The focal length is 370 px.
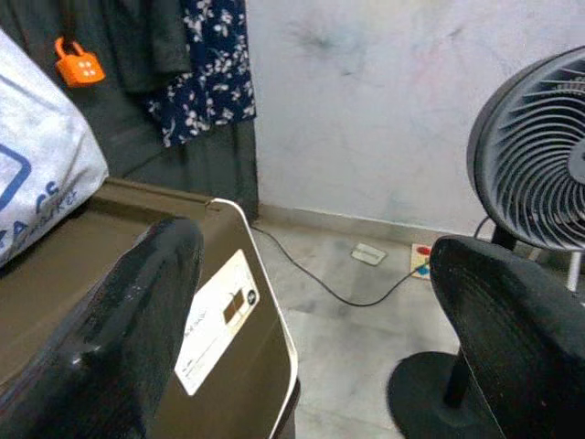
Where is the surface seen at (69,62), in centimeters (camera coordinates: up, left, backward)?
(26.8, 37.4, -61.4)

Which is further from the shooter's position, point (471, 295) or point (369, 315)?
point (369, 315)

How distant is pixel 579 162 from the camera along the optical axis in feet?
1.464

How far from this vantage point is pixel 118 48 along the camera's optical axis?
28.41 inches

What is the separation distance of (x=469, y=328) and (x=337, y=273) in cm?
119.6

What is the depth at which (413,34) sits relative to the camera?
109.2 centimetres

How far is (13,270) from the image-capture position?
27.0 cm

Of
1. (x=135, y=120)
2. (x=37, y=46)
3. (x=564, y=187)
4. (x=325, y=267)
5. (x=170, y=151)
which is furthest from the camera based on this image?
(x=325, y=267)

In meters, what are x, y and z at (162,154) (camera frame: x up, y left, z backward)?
(0.172, 0.329, -0.927)

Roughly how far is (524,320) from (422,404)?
92.3cm

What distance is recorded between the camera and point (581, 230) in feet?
1.602

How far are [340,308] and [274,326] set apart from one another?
2.699 ft

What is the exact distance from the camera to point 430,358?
94.5 cm

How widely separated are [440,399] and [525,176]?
61.1 centimetres

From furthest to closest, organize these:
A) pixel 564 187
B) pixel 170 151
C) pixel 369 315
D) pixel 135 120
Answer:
pixel 369 315
pixel 170 151
pixel 135 120
pixel 564 187

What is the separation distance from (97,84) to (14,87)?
49.5 centimetres

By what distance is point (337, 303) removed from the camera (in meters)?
1.150

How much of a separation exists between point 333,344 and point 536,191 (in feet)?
2.269

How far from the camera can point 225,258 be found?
0.930ft

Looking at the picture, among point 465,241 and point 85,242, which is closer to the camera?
point 465,241

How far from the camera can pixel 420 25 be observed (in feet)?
3.524

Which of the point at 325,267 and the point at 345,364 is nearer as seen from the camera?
the point at 345,364

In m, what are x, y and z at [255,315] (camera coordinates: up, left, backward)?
(-0.078, 0.032, -0.313)
